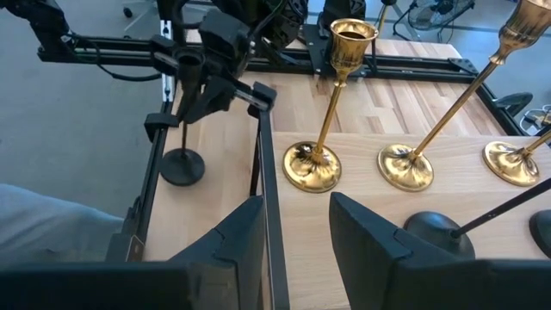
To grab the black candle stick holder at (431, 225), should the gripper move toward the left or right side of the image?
right
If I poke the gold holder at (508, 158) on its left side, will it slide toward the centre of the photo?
no
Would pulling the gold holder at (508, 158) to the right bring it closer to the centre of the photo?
no
